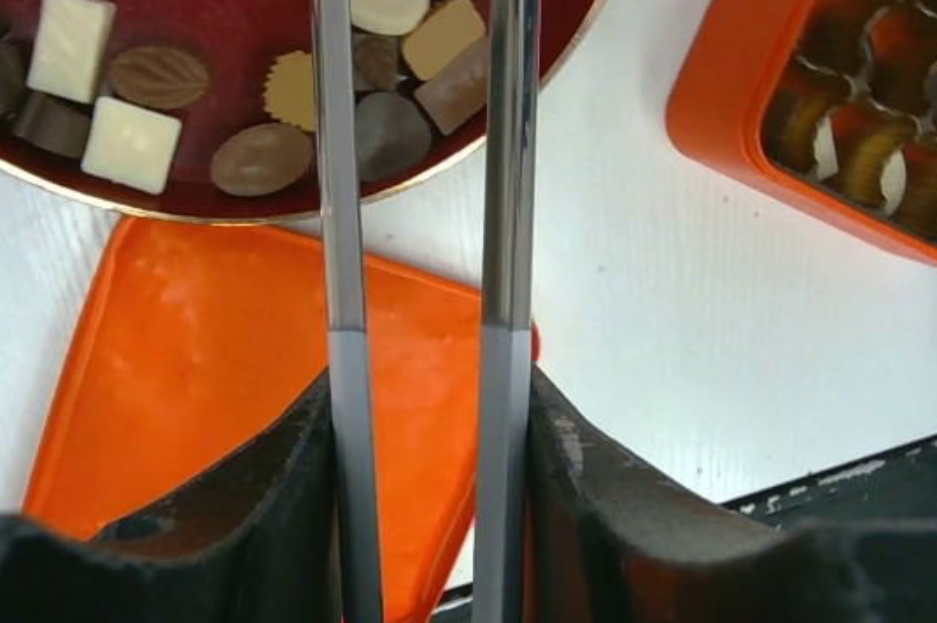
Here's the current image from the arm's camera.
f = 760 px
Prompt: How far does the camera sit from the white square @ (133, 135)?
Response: around 10.2 in

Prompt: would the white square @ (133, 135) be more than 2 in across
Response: no

